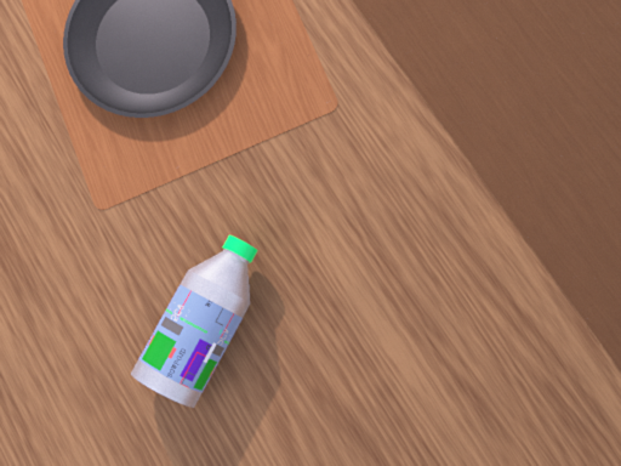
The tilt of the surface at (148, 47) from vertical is 90°.
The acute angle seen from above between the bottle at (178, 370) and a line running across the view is 62°.
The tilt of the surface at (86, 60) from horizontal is 23°.
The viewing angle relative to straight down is 14°.
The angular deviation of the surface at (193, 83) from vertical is 68°.
